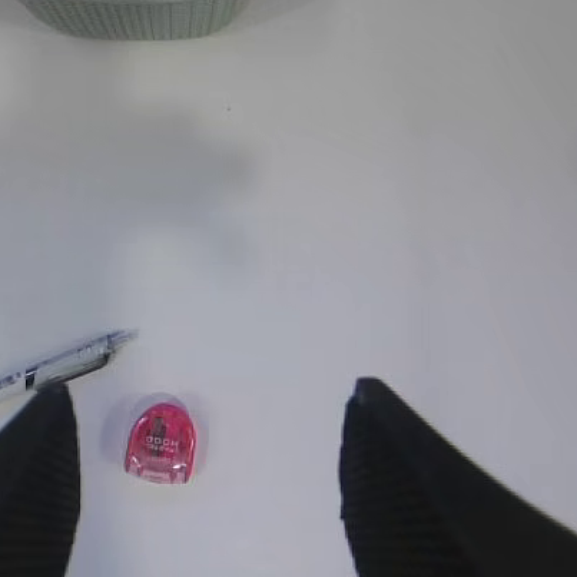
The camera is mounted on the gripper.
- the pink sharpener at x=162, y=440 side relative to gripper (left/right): left
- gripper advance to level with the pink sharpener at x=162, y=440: 20.3 cm
